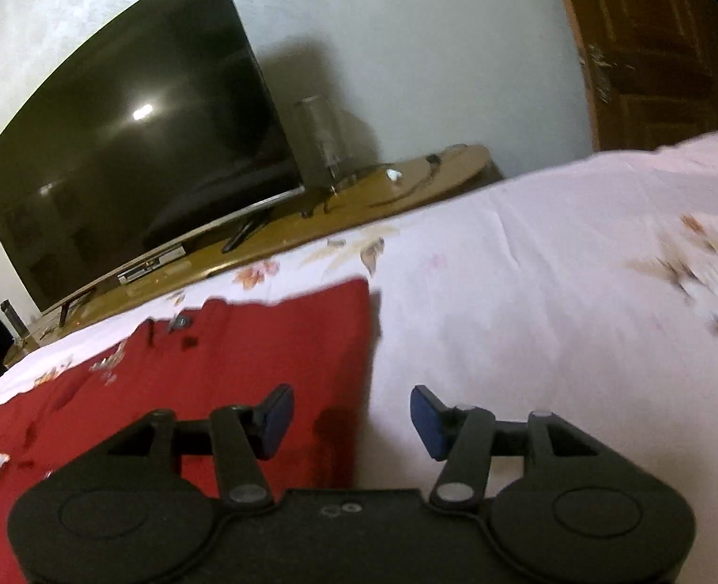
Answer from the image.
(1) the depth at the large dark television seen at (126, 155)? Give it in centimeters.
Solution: 74.3 centimeters from the camera.
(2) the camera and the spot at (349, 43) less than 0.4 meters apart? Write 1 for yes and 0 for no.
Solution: 0
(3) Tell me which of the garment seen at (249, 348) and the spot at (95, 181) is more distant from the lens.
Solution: The spot at (95, 181) is the farther one.
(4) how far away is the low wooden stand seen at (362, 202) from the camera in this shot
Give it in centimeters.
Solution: I'd estimate 79.0 centimeters.
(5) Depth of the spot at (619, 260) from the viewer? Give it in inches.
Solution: It's 9.1 inches away.
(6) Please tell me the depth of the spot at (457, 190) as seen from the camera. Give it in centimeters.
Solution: 73.3 centimeters from the camera.
